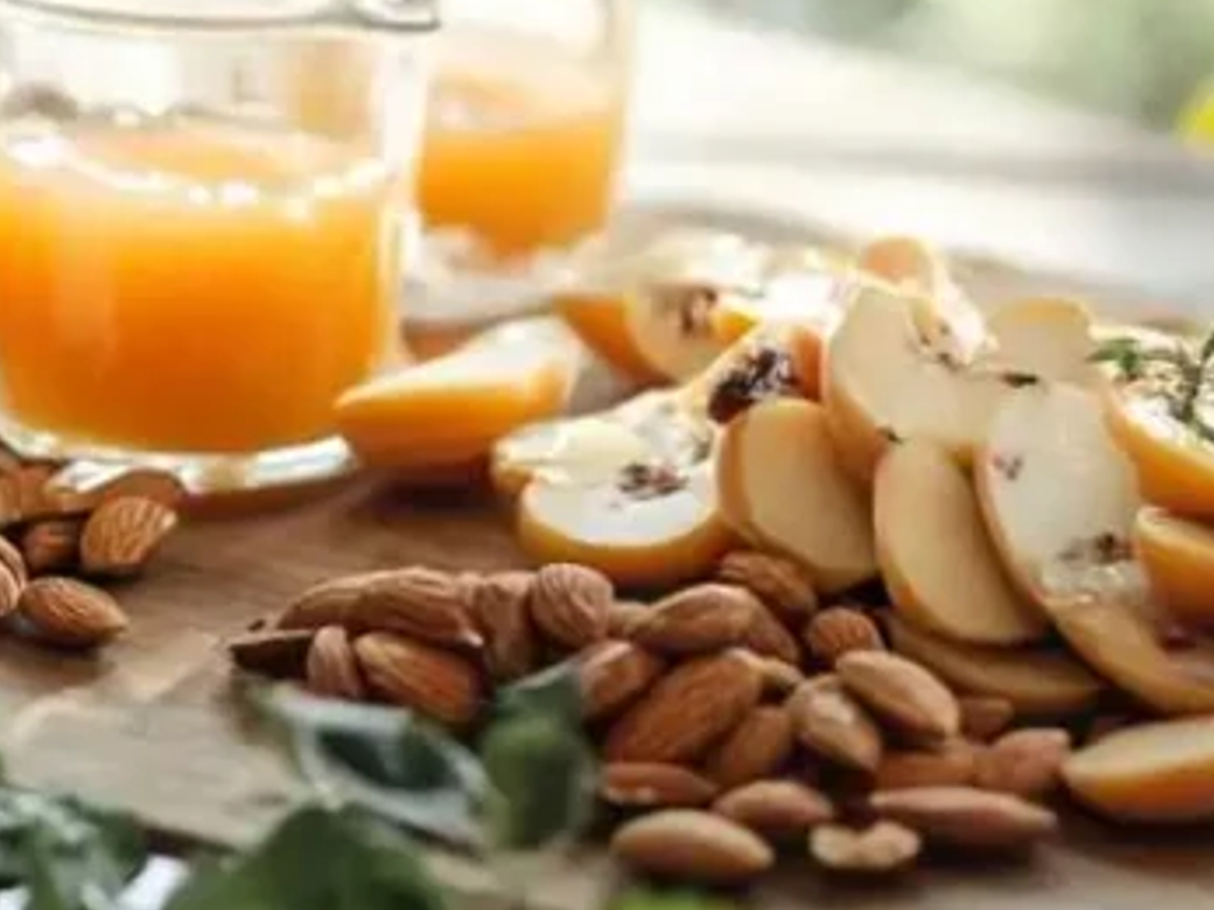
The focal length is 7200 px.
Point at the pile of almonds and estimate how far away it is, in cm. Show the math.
Position in the image: (704, 712)
Opposite edges: (274, 617), (1054, 803)
Span in pixels = √((1054 - 274)² + (803 - 617)²) = 802 px
Physical span ≈ 12.5 cm
Depth = focal length · physical span / span in pixels = 7200 · 12.5 / 802 = 112.2 cm
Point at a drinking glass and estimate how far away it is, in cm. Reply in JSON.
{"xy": [187, 180], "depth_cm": 126.1}
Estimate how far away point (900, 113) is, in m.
1.488
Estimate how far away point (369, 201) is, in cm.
125.9
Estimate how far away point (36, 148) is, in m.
1.271
